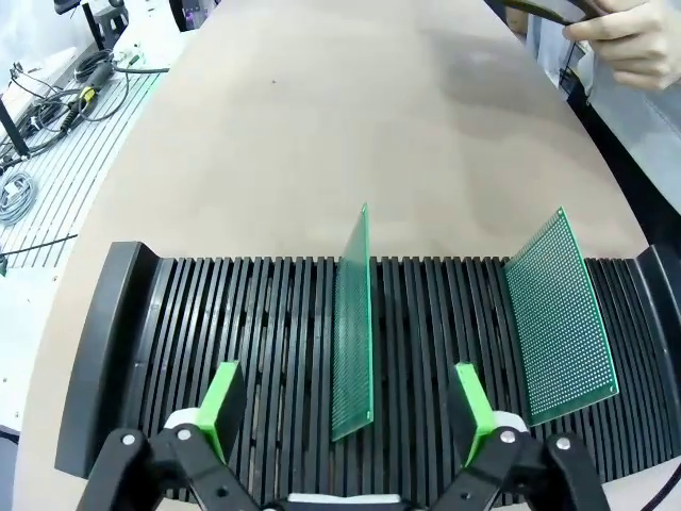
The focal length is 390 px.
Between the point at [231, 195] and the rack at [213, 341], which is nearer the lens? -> rack at [213, 341]
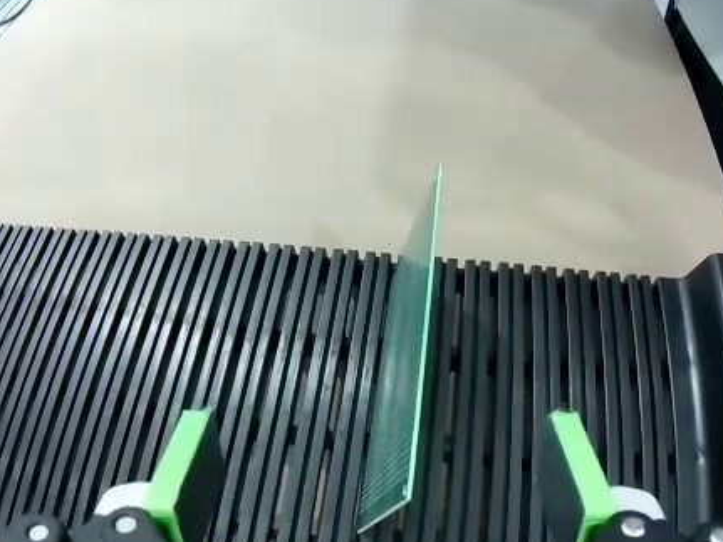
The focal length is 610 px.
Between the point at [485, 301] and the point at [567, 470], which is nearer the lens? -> point at [567, 470]
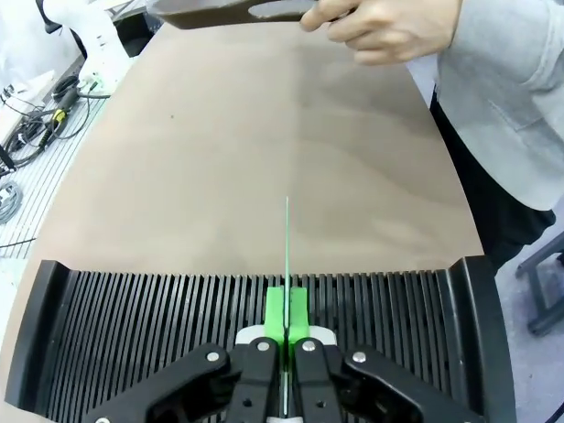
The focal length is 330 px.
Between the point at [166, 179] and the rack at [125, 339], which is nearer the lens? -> rack at [125, 339]
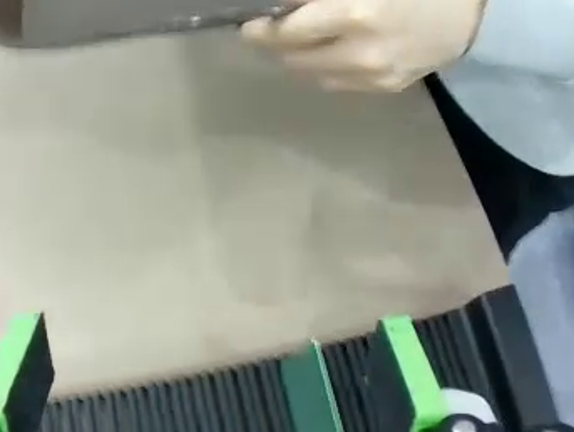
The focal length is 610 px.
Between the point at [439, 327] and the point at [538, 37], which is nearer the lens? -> point at [538, 37]
